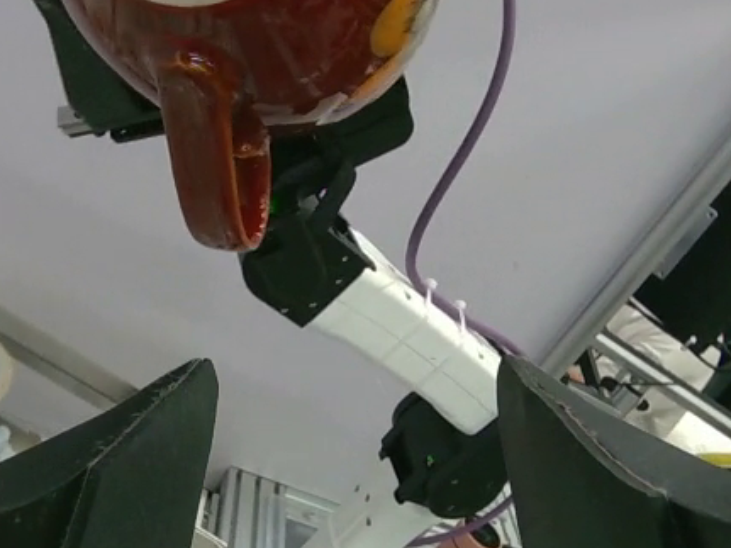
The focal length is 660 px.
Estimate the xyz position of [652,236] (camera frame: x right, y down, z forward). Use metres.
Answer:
(0.339, -0.044, 0.791)

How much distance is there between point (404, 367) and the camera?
0.446 metres

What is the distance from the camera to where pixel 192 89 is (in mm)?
146

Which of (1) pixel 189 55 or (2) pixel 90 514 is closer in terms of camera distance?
(2) pixel 90 514

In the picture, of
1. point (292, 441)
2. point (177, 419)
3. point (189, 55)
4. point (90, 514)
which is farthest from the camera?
point (292, 441)

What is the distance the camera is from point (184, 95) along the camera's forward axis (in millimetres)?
147

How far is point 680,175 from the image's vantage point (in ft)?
2.535

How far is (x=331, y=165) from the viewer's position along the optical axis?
35.1 centimetres

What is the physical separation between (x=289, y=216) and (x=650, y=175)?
56.8 centimetres

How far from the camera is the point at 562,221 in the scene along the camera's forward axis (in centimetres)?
79.0

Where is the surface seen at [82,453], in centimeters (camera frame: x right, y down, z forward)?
(-3.9, 2.5, 8.9)

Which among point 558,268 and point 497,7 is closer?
point 497,7

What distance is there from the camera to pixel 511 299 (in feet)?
2.748

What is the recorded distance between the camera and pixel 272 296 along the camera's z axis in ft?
1.209

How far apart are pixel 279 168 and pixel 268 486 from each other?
0.706 metres

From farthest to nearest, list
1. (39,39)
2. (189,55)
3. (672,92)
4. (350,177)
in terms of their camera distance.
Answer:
(672,92) > (39,39) > (350,177) > (189,55)

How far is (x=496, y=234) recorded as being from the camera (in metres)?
0.792

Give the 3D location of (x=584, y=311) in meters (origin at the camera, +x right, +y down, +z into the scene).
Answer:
(0.278, 0.048, 0.847)

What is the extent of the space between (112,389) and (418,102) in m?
0.482

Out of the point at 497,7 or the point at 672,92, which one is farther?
the point at 672,92

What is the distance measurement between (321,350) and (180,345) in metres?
0.177

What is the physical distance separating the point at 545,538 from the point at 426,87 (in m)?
0.641
